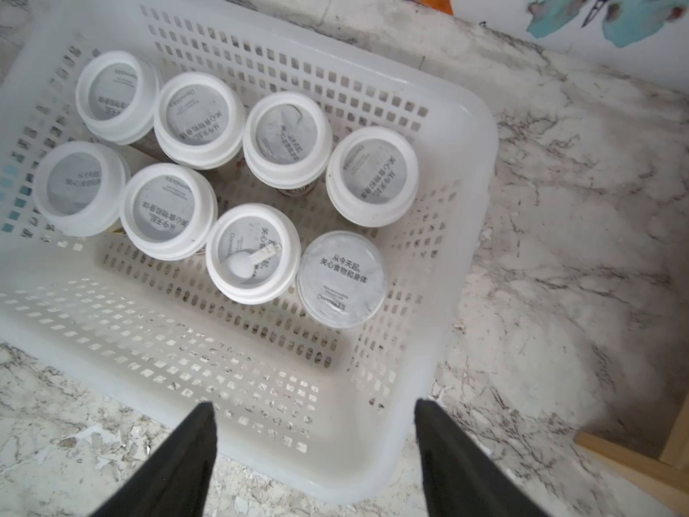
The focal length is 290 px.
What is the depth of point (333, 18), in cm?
32.9
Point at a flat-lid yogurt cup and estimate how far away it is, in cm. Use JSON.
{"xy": [170, 203], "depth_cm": 22.3}
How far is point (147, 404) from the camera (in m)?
0.179
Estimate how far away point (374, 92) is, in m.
0.217
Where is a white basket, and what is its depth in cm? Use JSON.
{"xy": [313, 392], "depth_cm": 25.2}
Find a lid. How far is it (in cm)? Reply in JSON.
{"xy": [342, 278], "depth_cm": 23.0}
